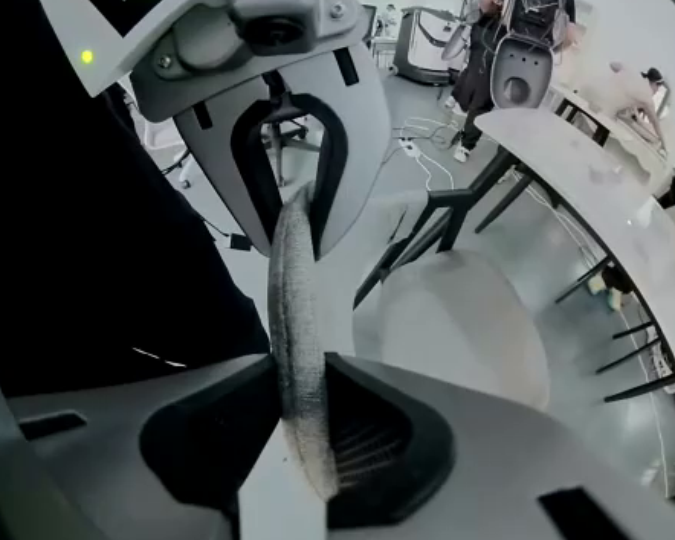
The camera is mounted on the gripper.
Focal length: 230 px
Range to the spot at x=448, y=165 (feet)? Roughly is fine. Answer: Around 5 feet
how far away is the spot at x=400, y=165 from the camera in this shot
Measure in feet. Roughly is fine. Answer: Around 5 feet
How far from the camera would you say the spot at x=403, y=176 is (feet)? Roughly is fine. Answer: Around 5 feet
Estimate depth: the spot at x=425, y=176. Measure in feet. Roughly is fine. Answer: Around 5 feet
